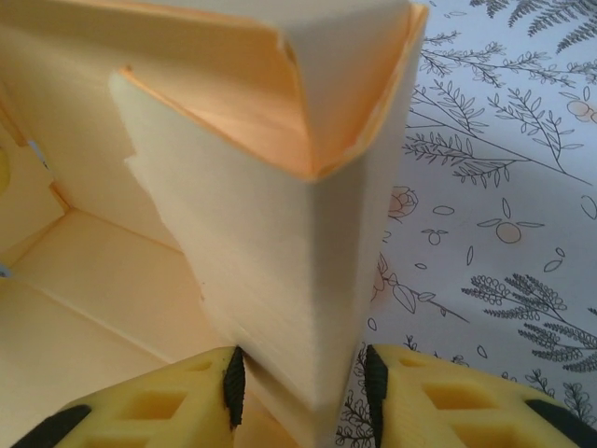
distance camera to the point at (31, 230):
0.154 m
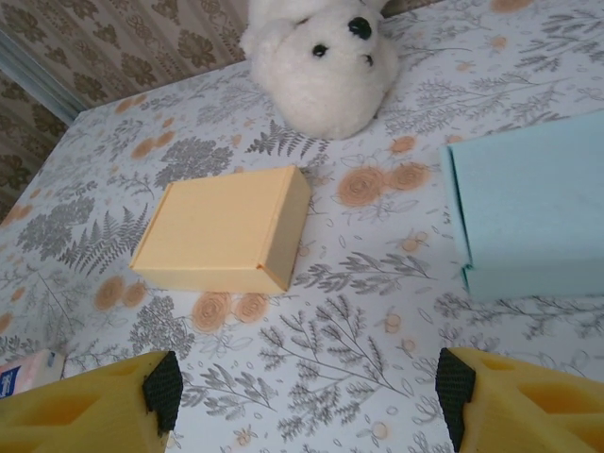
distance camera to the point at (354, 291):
0.281 m
